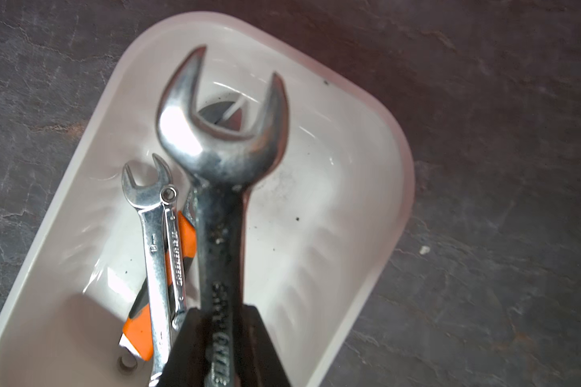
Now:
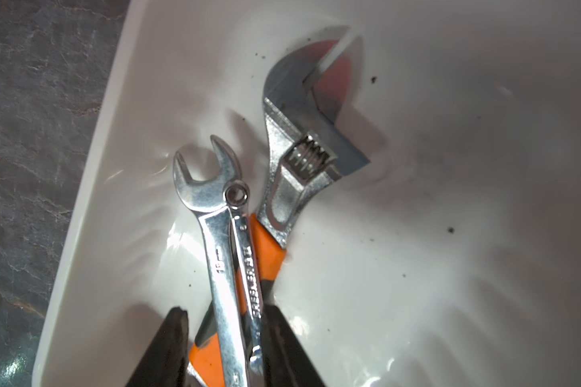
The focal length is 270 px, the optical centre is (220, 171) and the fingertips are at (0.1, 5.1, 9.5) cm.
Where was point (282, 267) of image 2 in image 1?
[199, 247]
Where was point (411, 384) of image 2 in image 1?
[278, 321]
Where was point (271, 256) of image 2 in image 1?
[191, 240]
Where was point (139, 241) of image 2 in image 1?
[85, 234]
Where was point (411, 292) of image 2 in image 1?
[277, 259]
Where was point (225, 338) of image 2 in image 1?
[155, 305]
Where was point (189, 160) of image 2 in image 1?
[134, 171]
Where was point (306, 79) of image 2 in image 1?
[217, 122]
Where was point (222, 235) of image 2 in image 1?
[157, 224]
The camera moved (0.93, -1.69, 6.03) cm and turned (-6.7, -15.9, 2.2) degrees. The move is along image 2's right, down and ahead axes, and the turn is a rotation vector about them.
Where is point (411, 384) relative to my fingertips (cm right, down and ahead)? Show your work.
Match in image 1: (278, 321)
Lens distortion: small
Without the rotation = (278, 321) rotated by (6.7, 15.9, -2.2) degrees = (363, 291)
Disparity in y = 291 - 384 = -93 px
Pixels from centre = 291 - 171 = 120 px
Depth = (focal length * move down - pixels from centre * move ahead) / disparity = (270 * (-1.69) - 120 * 6.03) / (-93) = (-456.3 - 723.6) / (-93) = -1179.9 / (-93) = 12.7 cm
Right of the camera ~ 9.0 cm
Down from the camera ~ 9.4 cm
Offset = (right, down, depth) - fingertips = (9.0, 9.4, 12.7) - (0.1, 5.1, 9.5) = (8.9, 4.3, 3.2) cm
Between the fingers? no
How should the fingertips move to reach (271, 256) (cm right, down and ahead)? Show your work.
Match in image 1: (191, 240)
Lens distortion: small
Without the rotation = (191, 240) rotated by (6.7, 15.9, -2.2) degrees = (268, 207)
Disparity in y = 207 - 256 = -49 px
Pixels from centre = 207 - 171 = 36 px
Depth = (focal length * move down - pixels from centre * move ahead) / disparity = (270 * (-1.69) - 36 * 6.03) / (-49) = (-456.3 - 217.08) / (-49) = -673.38 / (-49) = 13.7 cm
Right of the camera ~ 2.6 cm
Down from the camera ~ 4.0 cm
Offset = (right, down, depth) - fingertips = (2.6, 4.0, 13.7) - (0.1, 5.1, 9.5) = (2.5, -1.1, 4.2) cm
Between the fingers? no
